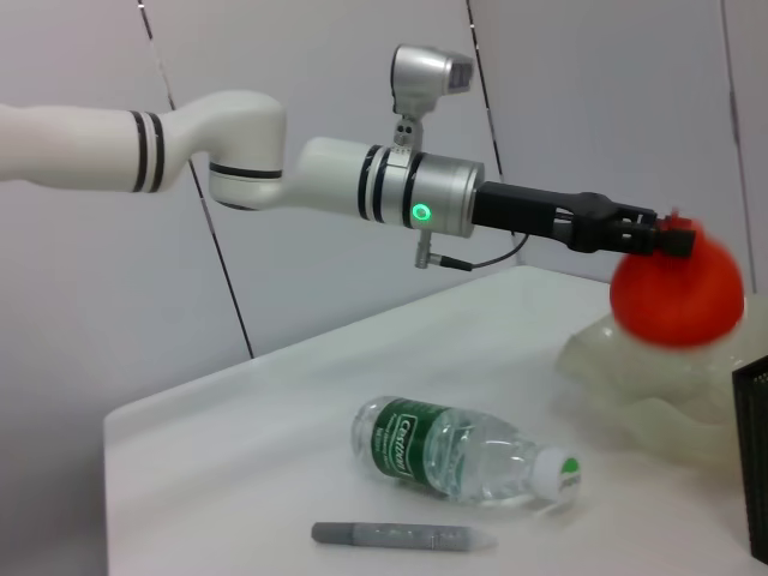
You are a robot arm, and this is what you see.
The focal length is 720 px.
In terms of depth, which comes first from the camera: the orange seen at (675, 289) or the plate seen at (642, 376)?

the orange

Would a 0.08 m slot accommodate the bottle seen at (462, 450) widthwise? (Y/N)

Y

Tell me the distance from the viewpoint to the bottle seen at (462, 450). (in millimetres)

484 mm

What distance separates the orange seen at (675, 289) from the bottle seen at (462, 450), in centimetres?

17.4 cm

